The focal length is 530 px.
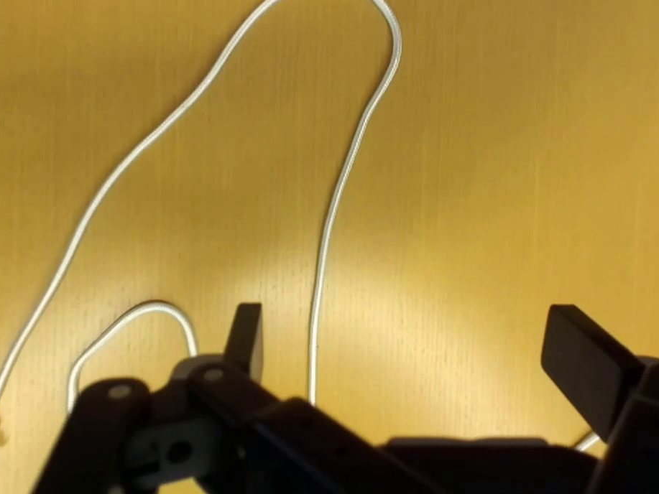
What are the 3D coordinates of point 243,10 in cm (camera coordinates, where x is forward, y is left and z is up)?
(39.0, 6.4, 17.6)

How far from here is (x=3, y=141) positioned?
1.162 feet

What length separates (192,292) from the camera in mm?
392

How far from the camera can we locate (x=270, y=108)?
0.40m

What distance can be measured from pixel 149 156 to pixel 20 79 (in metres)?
0.10

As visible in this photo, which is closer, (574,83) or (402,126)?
(402,126)

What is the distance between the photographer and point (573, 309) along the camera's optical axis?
15.3 centimetres

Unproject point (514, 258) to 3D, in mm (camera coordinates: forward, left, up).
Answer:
(457, -158, -10)

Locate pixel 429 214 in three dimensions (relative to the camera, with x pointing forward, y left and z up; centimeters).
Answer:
(43.7, -8.2, 2.7)

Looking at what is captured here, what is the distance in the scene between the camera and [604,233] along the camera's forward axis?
0.48 meters

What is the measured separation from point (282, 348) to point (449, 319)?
14.3cm

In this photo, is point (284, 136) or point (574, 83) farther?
point (574, 83)

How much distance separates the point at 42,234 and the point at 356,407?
10.73 inches

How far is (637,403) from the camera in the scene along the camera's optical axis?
10.0cm

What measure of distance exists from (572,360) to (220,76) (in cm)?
32.4

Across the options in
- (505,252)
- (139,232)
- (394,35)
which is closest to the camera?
(139,232)

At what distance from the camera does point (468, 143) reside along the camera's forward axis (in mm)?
441

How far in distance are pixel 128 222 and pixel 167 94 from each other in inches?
3.86

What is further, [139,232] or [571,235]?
[571,235]

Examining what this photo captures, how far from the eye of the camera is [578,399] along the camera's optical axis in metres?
0.15

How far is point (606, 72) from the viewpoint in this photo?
0.47m

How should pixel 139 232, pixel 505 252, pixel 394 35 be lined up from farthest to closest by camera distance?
pixel 505 252, pixel 394 35, pixel 139 232

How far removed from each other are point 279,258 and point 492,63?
0.780 feet
